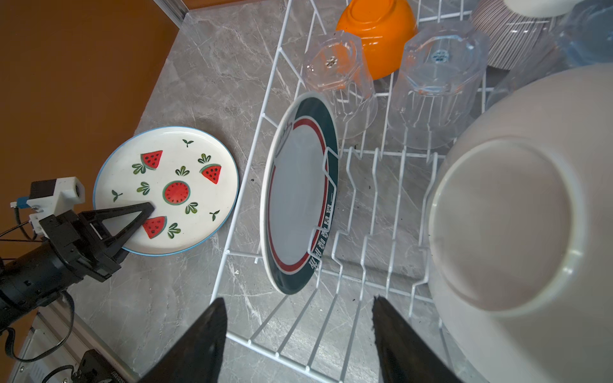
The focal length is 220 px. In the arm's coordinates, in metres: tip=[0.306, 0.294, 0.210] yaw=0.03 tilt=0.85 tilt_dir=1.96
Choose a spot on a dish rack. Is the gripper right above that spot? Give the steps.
Dish rack: pixel (384, 289)
Where the gripper would land: (355, 276)
Offset right in the picture ≈ 0.032 m
Offset up in the picture ≈ -0.013 m
Picture right, in the arm's axes = (cos(yaw), sin(yaw)) = (cos(0.03), sin(0.03)) = (1.000, 0.030)
Picture up, in the arm's axes = (-sin(yaw), cos(yaw)) = (-0.030, 1.000)
Move = offset right × picture right + offset up × picture up = 0.032 × (1.000, 0.030) + (-0.013) × (-0.030, 1.000) = (0.032, -0.012) m
Goal = tip + move = (0.306, 0.294) + (0.032, -0.012) = (0.338, 0.282) m
Length of the move = √(0.032² + (-0.012)²) = 0.034 m
Lined up (within 0.02 m)? 0.034 ≥ 0.02, so no
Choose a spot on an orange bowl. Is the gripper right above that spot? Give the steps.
Orange bowl: pixel (380, 20)
Where the gripper would land: (355, 276)
Offset right in the picture ≈ 0.063 m
Offset up in the picture ≈ 0.271 m
Picture right, in the arm's axes = (cos(yaw), sin(yaw)) = (cos(0.03), sin(0.03)) = (1.000, 0.030)
Picture up, in the arm's axes = (-sin(yaw), cos(yaw)) = (-0.030, 1.000)
Move = offset right × picture right + offset up × picture up = 0.063 × (1.000, 0.030) + 0.271 × (-0.030, 1.000) = (0.055, 0.273) m
Goal = tip + move = (0.306, 0.294) + (0.055, 0.273) = (0.361, 0.567) m
Length of the move = √(0.055² + 0.273²) = 0.278 m
Lined up (within 0.02 m)? 0.278 ≥ 0.02, so no
